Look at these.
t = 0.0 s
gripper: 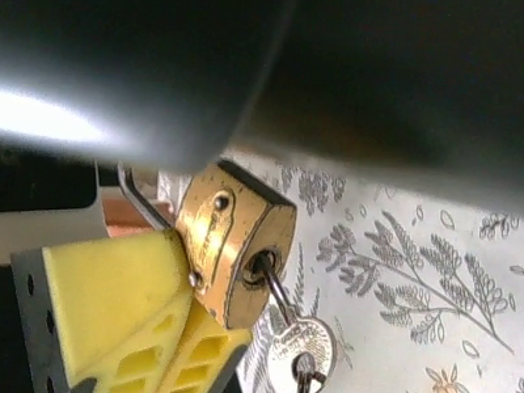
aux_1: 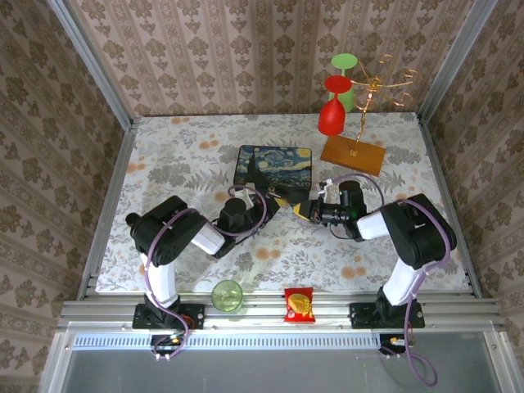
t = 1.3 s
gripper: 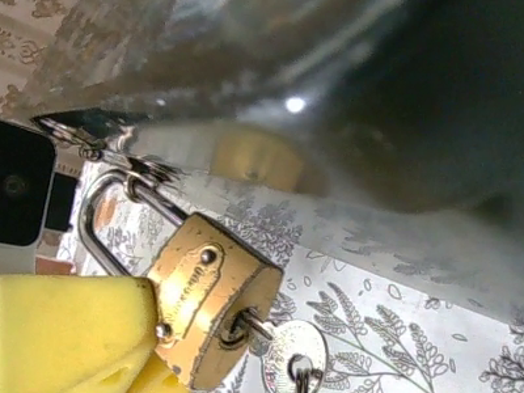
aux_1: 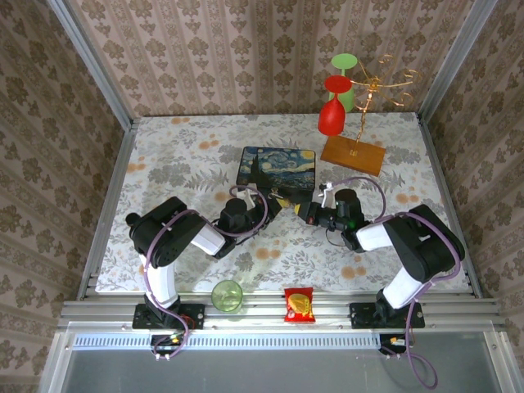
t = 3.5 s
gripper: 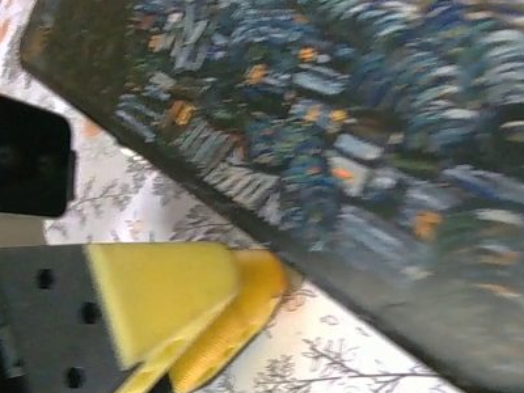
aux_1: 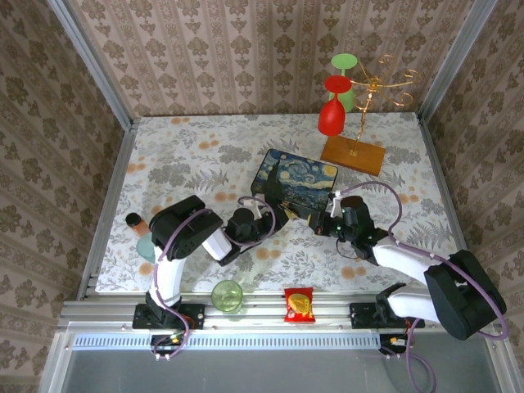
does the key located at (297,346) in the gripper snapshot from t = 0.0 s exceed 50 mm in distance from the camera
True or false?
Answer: true
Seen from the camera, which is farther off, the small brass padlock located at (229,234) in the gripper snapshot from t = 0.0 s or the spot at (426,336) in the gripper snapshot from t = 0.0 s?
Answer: the spot at (426,336) in the gripper snapshot from t = 0.0 s
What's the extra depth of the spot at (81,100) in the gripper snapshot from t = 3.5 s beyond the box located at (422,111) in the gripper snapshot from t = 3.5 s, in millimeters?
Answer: 92 mm
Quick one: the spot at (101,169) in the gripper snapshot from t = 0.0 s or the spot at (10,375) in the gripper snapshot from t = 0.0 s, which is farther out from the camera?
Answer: the spot at (101,169) in the gripper snapshot from t = 0.0 s
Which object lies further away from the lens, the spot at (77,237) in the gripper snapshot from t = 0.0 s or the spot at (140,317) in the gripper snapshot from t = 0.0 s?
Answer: the spot at (77,237) in the gripper snapshot from t = 0.0 s
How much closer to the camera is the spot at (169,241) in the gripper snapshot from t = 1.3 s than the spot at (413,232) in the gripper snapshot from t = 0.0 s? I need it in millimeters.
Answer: 47 mm
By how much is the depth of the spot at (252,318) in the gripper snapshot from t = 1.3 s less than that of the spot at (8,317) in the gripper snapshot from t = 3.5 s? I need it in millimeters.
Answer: 43 mm
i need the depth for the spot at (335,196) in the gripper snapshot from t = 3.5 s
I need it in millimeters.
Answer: 79 mm
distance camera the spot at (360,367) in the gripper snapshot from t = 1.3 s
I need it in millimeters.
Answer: 165 mm
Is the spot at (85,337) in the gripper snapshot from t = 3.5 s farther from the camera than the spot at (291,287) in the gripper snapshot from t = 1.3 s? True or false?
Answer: false
